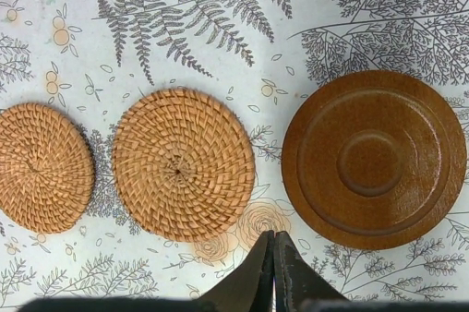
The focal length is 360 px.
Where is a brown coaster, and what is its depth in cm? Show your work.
Pixel: (375, 150)
Endpoints: (282, 160), (465, 160)
Span in the image = 465 − 282 = 183 px
True span ≈ 10.7 cm
Depth = focal length × true span ÷ span in the image = 360 × 10.7 ÷ 183 = 21.0 cm
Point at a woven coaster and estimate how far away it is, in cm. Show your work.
Pixel: (184, 162)
Endpoints: (183, 90), (183, 240)
Span in the image = 240 − 90 = 150 px
True span ≈ 10.4 cm
Depth = focal length × true span ÷ span in the image = 360 × 10.4 ÷ 150 = 25.0 cm
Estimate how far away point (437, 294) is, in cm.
23.6
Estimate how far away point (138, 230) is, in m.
0.271
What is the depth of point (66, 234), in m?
0.285
